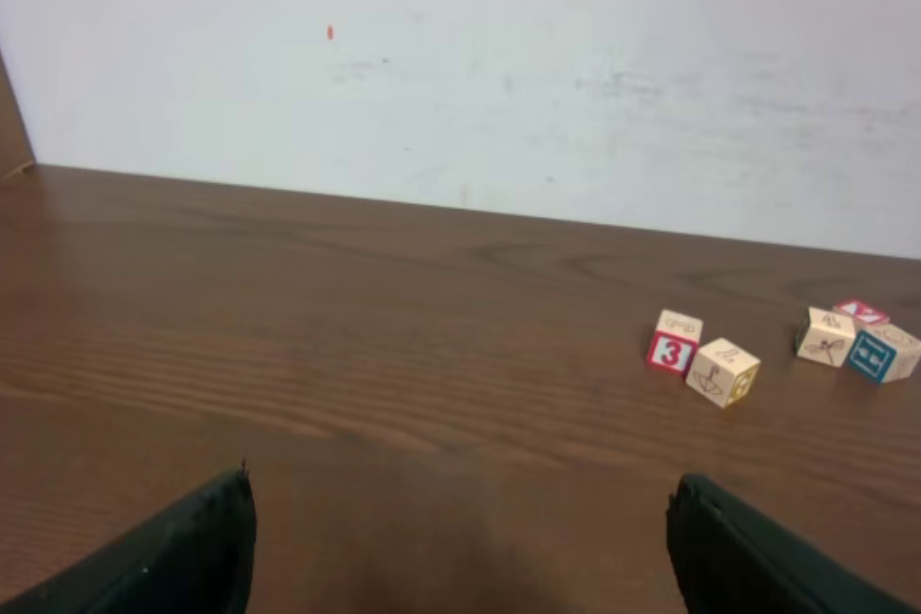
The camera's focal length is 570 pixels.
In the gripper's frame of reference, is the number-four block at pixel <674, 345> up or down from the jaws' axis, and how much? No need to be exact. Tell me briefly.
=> Move the gripper 0.13 m down.
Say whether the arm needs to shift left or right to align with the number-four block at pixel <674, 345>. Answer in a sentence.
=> Horizontally, the number-four block at pixel <674, 345> is offset from the gripper to the right.
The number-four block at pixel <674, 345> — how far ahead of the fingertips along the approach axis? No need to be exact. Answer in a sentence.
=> Only counting the approach direction, the number-four block at pixel <674, 345> is forward of the fingertip plane by 0.26 m.
